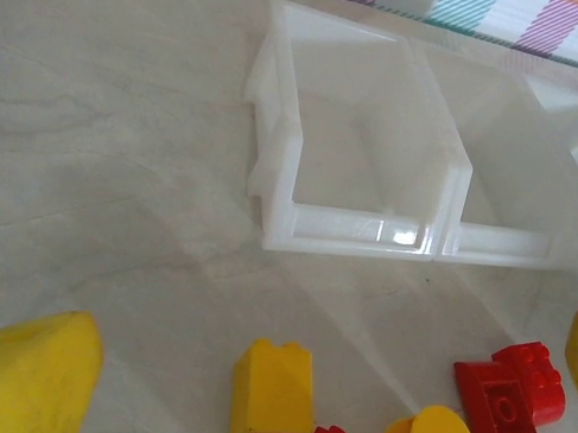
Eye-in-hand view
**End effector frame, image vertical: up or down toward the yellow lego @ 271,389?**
Down

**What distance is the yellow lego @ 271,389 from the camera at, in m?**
0.216 m

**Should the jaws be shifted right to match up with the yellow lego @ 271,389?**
No

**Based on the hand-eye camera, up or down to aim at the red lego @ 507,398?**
Down

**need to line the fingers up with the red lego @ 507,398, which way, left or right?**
Right

